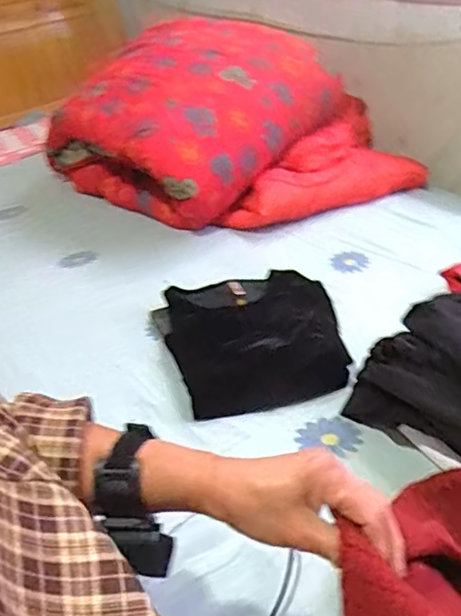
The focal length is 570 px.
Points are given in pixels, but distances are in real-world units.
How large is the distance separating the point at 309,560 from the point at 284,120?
101.0cm

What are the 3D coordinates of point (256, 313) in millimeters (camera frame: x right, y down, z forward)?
(45, 10, 1009)

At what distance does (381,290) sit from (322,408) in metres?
0.378

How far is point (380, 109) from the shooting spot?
61.62 inches

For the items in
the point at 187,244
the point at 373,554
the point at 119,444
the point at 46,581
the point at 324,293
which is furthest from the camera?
the point at 187,244

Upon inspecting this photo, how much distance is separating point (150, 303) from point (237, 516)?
71.0 centimetres

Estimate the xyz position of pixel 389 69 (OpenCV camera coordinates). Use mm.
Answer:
(412, -618, 1498)

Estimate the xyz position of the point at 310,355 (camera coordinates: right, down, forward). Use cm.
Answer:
(12.5, 7.4, 90.9)

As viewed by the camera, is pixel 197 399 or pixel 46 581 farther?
pixel 197 399

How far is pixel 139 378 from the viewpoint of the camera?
38.07 inches

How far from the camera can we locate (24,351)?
3.854 feet

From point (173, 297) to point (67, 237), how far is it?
1.912 ft

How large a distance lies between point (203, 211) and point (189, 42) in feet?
1.584

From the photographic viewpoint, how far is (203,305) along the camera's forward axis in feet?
3.416

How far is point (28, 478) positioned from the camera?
0.287 m

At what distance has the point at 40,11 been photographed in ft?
6.615

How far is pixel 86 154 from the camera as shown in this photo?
1458mm

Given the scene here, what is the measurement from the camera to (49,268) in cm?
132.7

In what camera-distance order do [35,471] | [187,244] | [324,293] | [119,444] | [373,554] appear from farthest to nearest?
1. [187,244]
2. [324,293]
3. [119,444]
4. [373,554]
5. [35,471]

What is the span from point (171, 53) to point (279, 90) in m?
0.293

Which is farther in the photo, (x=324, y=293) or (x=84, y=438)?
(x=324, y=293)

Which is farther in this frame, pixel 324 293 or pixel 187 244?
pixel 187 244

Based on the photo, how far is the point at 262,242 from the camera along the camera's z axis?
1.220 m
